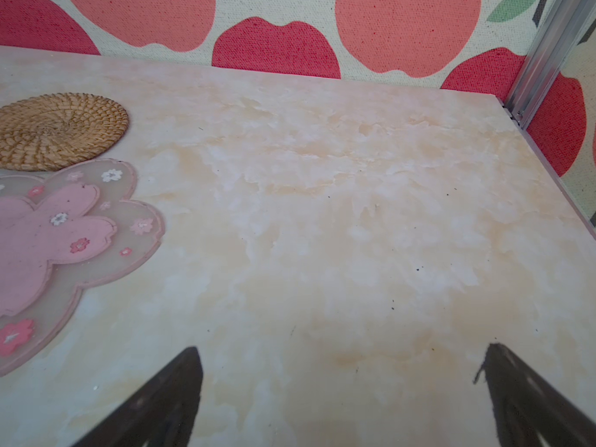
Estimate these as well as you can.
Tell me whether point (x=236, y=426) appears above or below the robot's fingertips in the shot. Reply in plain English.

Point (x=236, y=426) appears below the robot's fingertips in the shot.

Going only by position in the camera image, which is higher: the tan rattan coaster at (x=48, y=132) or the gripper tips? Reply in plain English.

In the camera image, the tan rattan coaster at (x=48, y=132) appears higher than the gripper tips.

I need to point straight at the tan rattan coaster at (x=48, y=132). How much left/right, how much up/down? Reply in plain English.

10.3 inches left and 0.9 inches up should do it.

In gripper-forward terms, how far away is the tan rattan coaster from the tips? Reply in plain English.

That'd be 7.5 inches.

